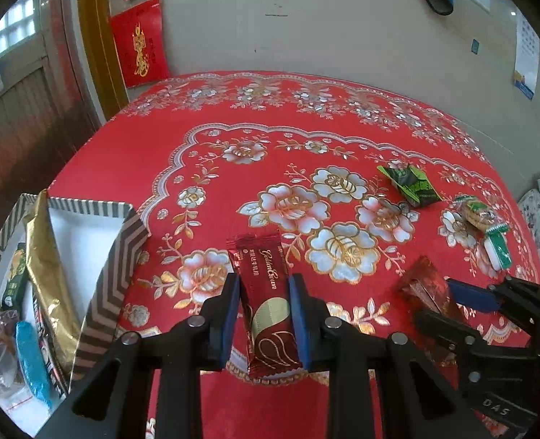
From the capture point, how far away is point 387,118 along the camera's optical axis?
1.100ft

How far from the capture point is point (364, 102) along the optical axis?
37.3cm

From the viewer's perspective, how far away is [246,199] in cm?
19.4

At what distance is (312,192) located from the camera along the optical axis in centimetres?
20.5

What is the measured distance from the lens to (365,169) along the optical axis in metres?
0.23

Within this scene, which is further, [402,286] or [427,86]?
[427,86]

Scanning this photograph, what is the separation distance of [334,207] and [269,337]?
13.2cm

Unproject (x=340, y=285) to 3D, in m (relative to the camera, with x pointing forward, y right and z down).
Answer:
(0.149, 0.051, 0.047)

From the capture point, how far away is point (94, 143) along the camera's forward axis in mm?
265

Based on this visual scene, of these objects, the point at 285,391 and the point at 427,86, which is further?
the point at 427,86

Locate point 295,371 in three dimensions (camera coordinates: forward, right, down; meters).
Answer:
(0.112, 0.016, 0.093)

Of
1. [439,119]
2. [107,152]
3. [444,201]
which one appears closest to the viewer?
[444,201]

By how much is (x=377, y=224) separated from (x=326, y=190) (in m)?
0.06

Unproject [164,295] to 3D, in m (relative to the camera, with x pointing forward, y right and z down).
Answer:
(0.137, -0.074, 0.053)

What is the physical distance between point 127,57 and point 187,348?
723mm

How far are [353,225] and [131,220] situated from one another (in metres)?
0.18

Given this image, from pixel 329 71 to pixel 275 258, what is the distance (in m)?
0.53

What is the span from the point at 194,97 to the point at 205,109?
7.4 cm

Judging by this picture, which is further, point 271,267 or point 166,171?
point 166,171

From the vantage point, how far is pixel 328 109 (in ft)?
1.07

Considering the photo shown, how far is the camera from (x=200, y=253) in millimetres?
160

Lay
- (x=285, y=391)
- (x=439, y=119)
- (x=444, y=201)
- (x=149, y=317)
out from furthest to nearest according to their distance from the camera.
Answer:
1. (x=439, y=119)
2. (x=444, y=201)
3. (x=149, y=317)
4. (x=285, y=391)

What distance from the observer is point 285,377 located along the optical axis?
0.11 meters
